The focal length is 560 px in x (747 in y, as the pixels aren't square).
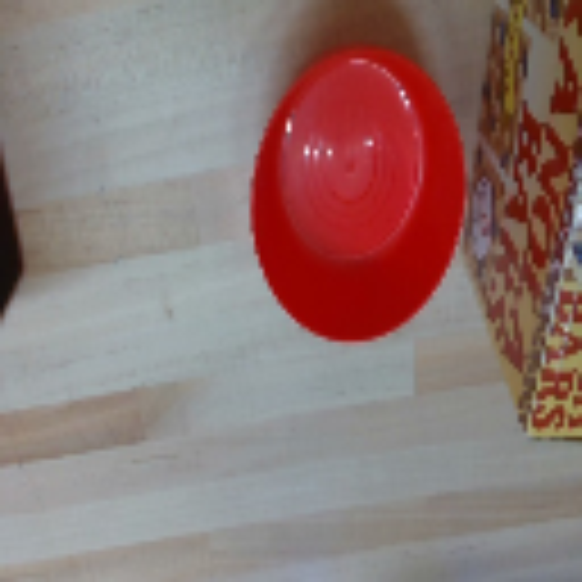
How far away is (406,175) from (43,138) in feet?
0.659

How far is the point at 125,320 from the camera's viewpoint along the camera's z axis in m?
0.349

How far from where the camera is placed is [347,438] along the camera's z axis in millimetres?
384

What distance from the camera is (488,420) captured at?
1.241ft

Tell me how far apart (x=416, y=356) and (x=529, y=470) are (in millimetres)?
111

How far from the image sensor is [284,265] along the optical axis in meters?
0.314

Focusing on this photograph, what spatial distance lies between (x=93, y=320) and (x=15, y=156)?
8.4cm

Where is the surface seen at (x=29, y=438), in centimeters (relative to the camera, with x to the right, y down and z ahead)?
(-17.7, 7.5, 38.2)

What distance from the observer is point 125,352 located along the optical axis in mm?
357

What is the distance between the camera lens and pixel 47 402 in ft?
1.217

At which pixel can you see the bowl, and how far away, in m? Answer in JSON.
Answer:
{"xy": [356, 188], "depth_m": 0.322}

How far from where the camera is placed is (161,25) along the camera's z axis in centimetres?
28.8

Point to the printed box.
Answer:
(543, 215)

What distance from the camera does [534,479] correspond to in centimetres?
39.7

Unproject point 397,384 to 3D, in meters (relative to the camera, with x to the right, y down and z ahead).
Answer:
(0.069, 0.046, 0.368)

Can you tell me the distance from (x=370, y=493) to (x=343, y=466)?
2.8 cm
